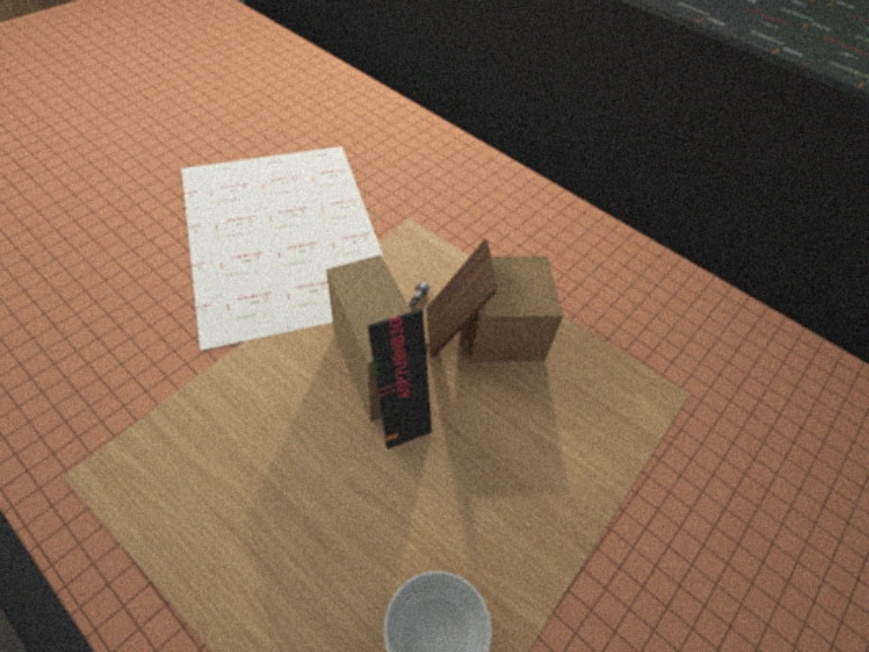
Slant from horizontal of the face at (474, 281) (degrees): 64 deg
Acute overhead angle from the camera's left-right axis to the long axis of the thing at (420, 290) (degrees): 64 deg
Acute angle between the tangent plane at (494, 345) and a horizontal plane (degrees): 90 deg
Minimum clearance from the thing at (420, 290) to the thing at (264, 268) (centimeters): 0.8 cm
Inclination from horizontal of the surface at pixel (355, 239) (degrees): 0 deg
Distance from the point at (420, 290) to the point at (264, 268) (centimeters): 17.9 cm
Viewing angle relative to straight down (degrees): 38 deg
